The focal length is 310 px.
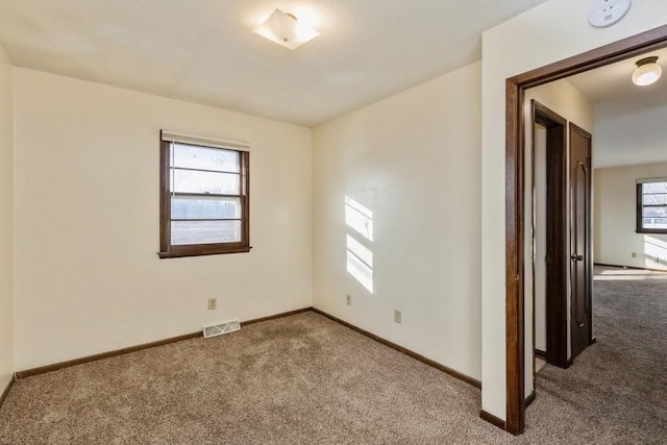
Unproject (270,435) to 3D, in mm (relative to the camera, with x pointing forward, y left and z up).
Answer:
(1812, 363, -1225)

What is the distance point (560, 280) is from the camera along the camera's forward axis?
2688mm

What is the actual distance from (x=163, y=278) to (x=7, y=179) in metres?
1.36

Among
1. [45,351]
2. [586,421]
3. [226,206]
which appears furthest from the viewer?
[226,206]

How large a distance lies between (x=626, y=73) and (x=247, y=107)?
3363 mm

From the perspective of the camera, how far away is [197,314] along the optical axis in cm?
328

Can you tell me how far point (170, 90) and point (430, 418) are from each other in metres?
3.35

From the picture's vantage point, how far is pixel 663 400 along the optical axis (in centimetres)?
212

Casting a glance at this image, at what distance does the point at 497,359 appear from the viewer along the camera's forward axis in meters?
1.91

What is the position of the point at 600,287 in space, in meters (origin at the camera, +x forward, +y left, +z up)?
(5.38, -4.58, -1.11)

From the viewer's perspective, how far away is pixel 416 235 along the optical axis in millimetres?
2779

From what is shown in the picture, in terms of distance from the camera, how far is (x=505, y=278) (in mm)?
1850

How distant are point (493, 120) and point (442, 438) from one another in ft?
6.15

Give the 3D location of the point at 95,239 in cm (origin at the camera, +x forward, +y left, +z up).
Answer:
(274, 207, -15)

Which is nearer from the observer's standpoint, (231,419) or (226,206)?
(231,419)

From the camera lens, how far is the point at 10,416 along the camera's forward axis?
197 centimetres

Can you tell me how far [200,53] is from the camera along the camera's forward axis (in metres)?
2.23

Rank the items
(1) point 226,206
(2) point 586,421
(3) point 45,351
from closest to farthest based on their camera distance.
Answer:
(2) point 586,421 < (3) point 45,351 < (1) point 226,206

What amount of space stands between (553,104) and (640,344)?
2.50 metres

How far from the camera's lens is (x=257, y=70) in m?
2.49

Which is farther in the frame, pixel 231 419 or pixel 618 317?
pixel 618 317

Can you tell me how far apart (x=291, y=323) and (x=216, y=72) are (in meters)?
2.69
